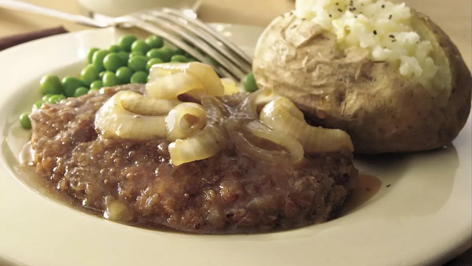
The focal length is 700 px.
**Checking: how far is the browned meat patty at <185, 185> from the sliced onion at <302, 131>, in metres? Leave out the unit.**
0.053

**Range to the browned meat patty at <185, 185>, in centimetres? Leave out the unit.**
26.2

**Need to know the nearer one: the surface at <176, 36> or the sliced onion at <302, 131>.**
sliced onion at <302, 131>

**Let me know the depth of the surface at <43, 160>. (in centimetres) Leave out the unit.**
28.1

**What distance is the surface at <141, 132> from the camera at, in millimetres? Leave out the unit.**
275

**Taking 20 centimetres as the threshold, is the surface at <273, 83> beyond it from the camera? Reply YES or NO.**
YES.

